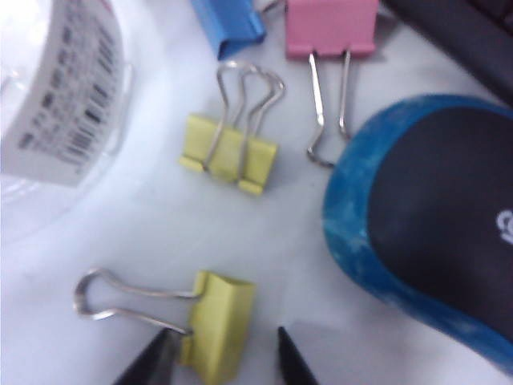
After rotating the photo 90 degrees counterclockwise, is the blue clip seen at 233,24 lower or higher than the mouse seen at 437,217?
lower
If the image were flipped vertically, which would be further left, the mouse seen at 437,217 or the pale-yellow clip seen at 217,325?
the pale-yellow clip
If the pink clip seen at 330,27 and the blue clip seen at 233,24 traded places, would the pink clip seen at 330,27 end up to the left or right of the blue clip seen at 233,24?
left
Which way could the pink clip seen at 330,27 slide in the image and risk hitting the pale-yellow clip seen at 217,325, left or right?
left
